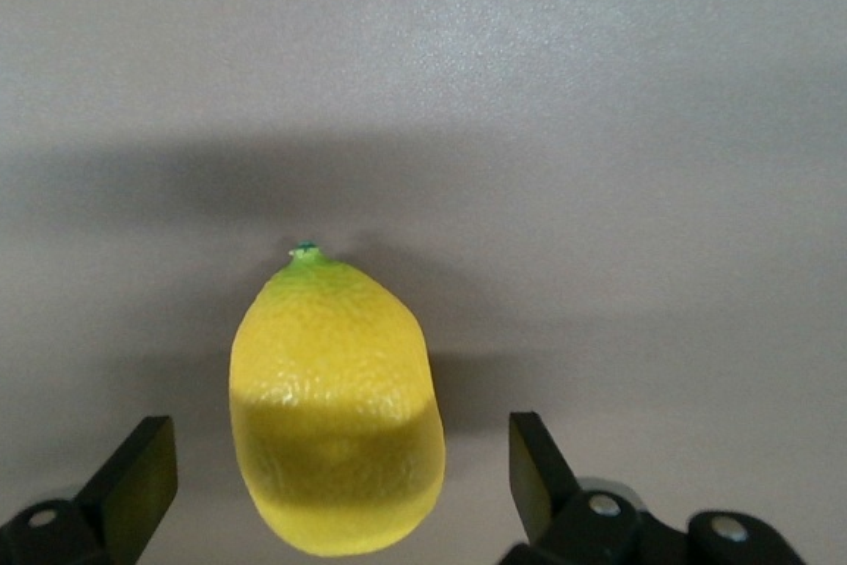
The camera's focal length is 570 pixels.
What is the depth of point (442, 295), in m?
0.194
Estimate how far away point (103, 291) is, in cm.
19.5
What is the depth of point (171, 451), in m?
0.148
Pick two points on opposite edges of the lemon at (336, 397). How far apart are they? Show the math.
True size ≈ 5.5 cm
Edges: (231, 414), (431, 383)
Size in pixels = √((431 − 231)² + (414 − 383)²) = 202 px
